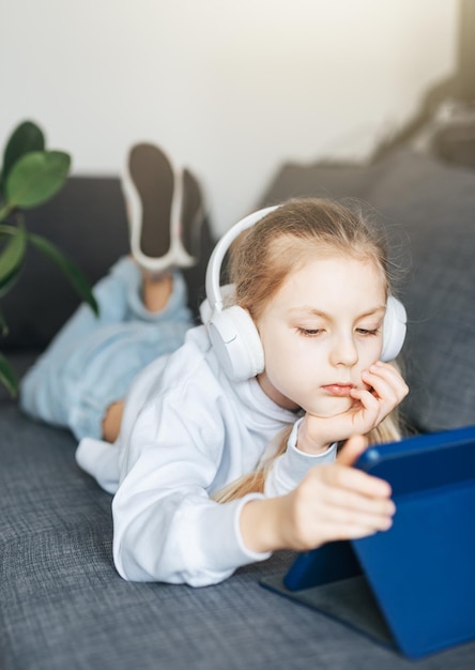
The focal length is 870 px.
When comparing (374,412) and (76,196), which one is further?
(76,196)

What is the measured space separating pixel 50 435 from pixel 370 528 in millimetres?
975

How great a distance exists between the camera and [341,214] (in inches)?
40.0

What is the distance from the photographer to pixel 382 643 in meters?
0.76

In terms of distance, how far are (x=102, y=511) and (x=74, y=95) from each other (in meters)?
1.36

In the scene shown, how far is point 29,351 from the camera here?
2.02 m

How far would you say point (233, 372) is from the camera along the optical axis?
37.6 inches

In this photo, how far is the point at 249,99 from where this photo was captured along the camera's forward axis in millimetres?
2369

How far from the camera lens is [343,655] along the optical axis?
743mm

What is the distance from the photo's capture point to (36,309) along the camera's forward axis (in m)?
2.00

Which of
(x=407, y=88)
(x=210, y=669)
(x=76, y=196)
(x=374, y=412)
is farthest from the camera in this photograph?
(x=407, y=88)

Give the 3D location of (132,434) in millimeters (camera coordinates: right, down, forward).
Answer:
(-122, 114, 1009)

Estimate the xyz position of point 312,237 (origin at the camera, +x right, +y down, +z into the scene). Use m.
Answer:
(0.08, -0.11, 0.97)

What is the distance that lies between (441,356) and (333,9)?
1.44 metres

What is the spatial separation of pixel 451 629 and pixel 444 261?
28.4 inches

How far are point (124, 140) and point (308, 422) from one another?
1.51 m

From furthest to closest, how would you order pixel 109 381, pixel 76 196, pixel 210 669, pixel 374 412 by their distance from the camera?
pixel 76 196 → pixel 109 381 → pixel 374 412 → pixel 210 669

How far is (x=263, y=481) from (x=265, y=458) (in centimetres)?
4

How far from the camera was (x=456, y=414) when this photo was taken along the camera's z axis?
126 cm

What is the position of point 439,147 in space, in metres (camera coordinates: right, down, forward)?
(0.48, -0.45, 2.08)

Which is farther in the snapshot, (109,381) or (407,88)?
(407,88)

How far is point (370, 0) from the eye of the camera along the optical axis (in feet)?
7.90

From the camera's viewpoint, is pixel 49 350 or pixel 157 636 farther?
pixel 49 350
